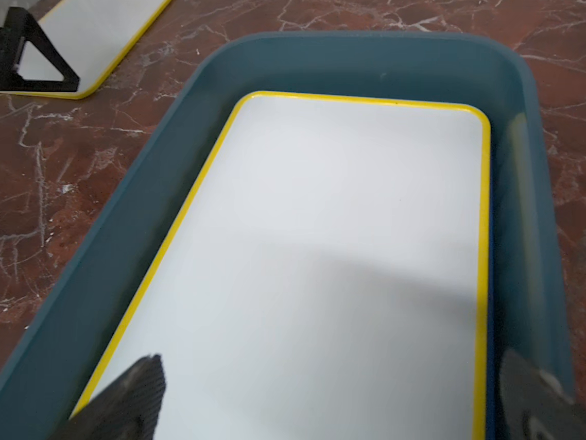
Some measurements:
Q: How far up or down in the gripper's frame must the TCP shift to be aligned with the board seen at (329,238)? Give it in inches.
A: down: 1.9 inches
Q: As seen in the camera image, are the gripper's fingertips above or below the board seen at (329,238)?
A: below
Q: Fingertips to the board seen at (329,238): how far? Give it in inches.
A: roughly 5.3 inches
